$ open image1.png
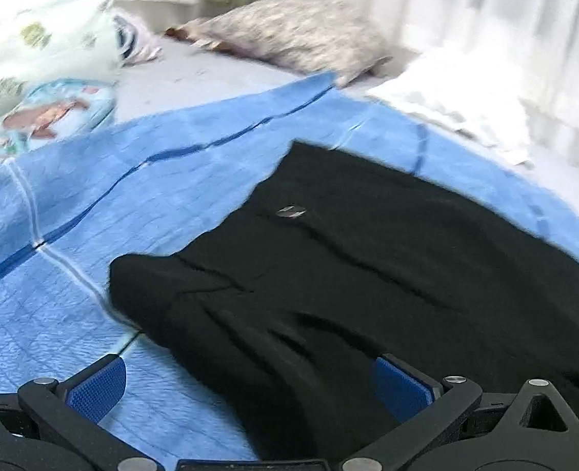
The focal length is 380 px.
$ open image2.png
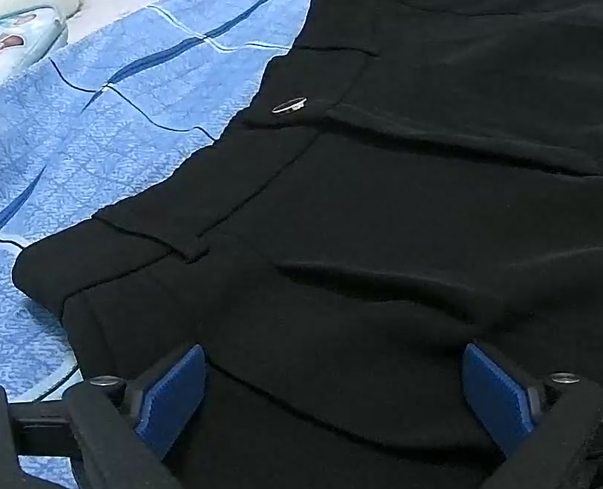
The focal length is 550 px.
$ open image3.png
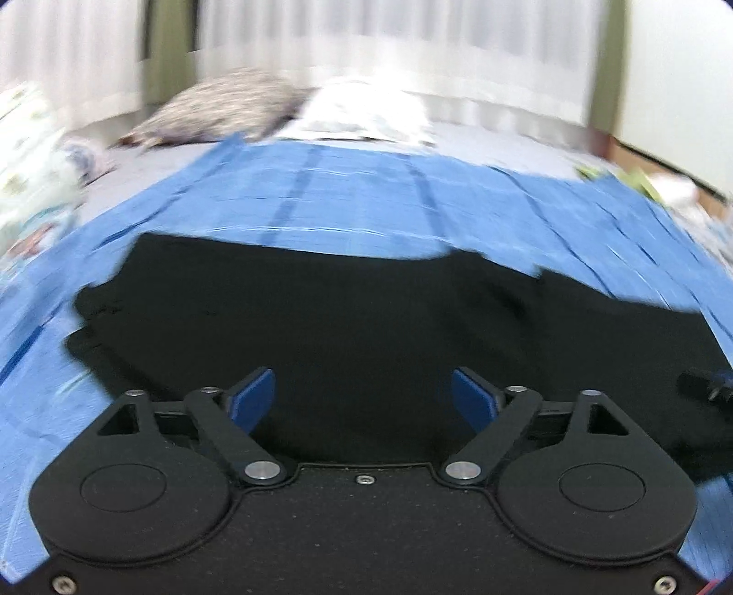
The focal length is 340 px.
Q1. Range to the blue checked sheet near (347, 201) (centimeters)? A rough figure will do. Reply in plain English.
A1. The camera is separated from the blue checked sheet near (347, 201) by 49 cm.

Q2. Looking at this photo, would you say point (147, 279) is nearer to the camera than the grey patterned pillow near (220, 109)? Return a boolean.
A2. true

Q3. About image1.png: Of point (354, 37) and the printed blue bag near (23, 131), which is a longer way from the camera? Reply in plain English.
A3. Between point (354, 37) and the printed blue bag near (23, 131), the one lying at greater depth is point (354, 37).

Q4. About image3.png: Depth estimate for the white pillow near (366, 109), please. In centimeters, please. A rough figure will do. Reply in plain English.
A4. Looking through the camera, the white pillow near (366, 109) is about 94 cm away.

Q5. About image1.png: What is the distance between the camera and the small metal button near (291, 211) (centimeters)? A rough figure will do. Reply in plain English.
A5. Measured from the camera, the small metal button near (291, 211) is 30 cm away.

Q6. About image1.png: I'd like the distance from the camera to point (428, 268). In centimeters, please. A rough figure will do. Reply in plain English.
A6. Relative to the camera, point (428, 268) sits at a depth of 30 cm.

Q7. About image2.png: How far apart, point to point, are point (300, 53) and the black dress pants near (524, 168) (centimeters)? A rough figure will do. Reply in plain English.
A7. The 3D distance between point (300, 53) and the black dress pants near (524, 168) comes to 16 cm.

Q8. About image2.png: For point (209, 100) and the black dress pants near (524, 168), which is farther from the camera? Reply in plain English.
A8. Of the pair point (209, 100) and the black dress pants near (524, 168), the one farther out is point (209, 100).

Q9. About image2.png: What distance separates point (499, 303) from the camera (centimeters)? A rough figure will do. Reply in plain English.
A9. The picture puts point (499, 303) at a depth of 16 cm.

